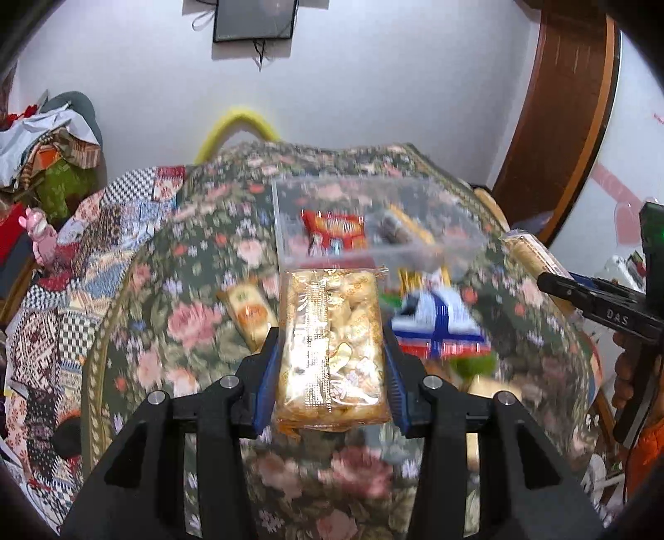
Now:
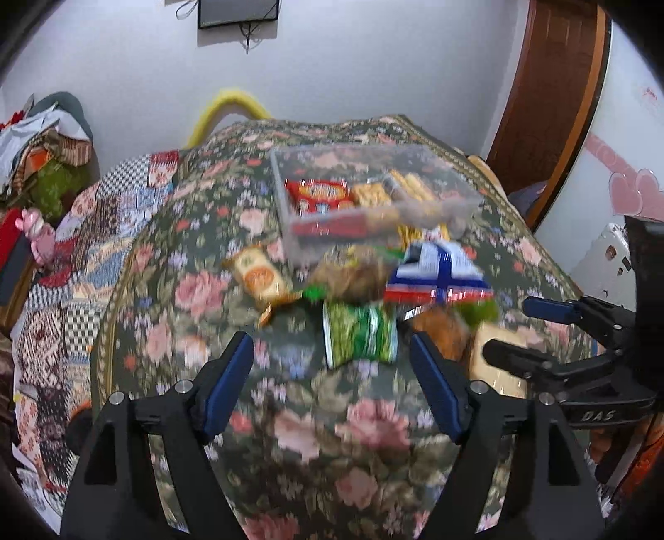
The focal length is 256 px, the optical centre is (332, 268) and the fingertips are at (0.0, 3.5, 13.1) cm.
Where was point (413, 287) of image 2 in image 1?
[407, 340]
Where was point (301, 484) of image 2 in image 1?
[282, 520]
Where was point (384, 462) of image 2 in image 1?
[365, 508]
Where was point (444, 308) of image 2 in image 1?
[438, 361]
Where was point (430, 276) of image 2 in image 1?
[425, 330]
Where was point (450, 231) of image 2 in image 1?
[451, 273]
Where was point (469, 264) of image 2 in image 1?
[468, 316]
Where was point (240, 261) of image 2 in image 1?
[234, 296]
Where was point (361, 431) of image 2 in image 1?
[344, 478]
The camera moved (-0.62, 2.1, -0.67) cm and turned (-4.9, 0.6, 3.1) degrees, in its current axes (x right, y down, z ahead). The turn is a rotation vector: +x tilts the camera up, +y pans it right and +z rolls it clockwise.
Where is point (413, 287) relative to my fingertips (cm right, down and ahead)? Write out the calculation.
In image 1: (407, 340)
Lens distortion: too large to triangulate
Estimated depth ≈ 20.1 cm
Right of the camera ≈ 6.5 cm
Down from the camera ≈ 1.6 cm
Offset = (right, down, depth) - fingertips = (6.5, 1.6, 20.1) - (0.0, 3.5, 13.1) = (6.5, -1.9, 7.0) cm
Is that point where the fingertips would close? no
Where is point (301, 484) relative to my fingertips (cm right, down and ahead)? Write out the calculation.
In image 1: (282, 520)
Lens distortion: too large to triangulate
Estimated depth ≈ 15.0 cm
Right of the camera ≈ -2.6 cm
Down from the camera ≈ 17.5 cm
Offset = (right, down, depth) - fingertips = (-2.6, 17.5, 15.0) - (0.0, 3.5, 13.1) = (-2.6, 14.0, 1.9) cm
Is that point where the fingertips would close? no
